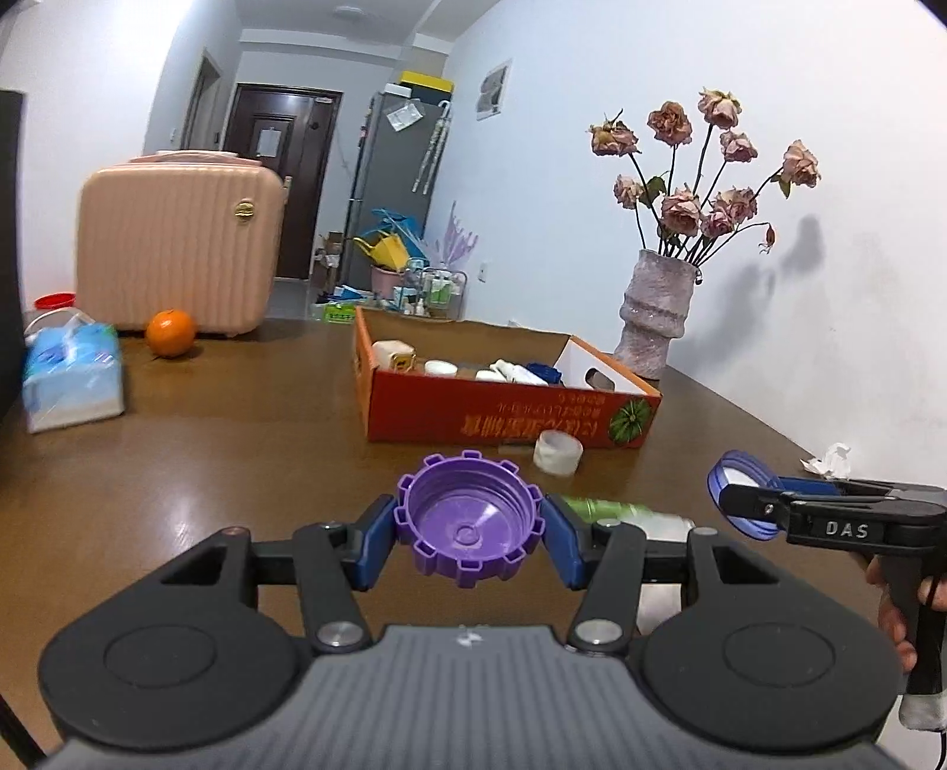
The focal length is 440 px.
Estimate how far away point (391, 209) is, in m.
2.899
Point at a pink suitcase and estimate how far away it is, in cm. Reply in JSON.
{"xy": [175, 249], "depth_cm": 44.7}
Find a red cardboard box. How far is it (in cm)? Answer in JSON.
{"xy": [503, 418], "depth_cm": 41.3}
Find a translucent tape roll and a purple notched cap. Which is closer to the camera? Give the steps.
Translucent tape roll: pixel (557, 452), depth ≈ 39.2 cm
Purple notched cap: pixel (471, 519), depth ≈ 14.4 cm
Compare the depths: 14.4 < 39.2
Closer to the camera: purple notched cap
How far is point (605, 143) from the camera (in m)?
0.524
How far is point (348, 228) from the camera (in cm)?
290.7
